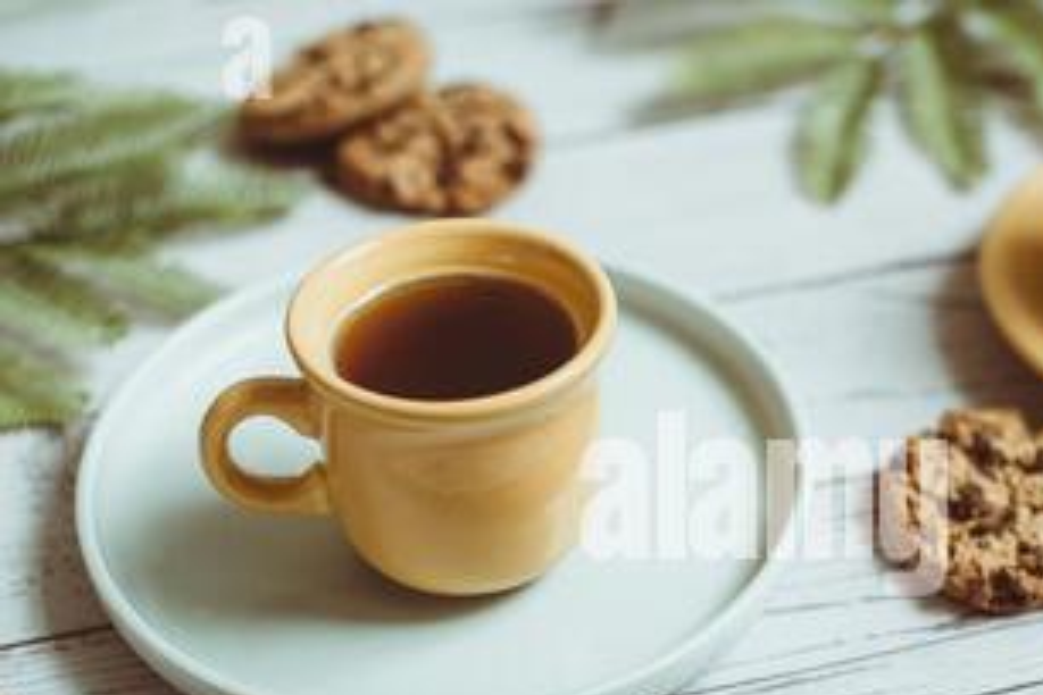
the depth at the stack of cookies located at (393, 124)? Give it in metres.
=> Around 0.854 m.
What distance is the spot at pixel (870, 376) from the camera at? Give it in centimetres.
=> Around 79.2 cm.
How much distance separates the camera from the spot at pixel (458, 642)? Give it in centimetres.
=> Around 69.0 cm.
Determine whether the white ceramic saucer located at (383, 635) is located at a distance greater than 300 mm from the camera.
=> Yes.
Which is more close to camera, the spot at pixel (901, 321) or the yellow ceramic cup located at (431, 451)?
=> The yellow ceramic cup located at (431, 451).
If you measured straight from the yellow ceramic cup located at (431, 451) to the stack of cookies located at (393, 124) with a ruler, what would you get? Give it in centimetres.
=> Around 23.2 cm.
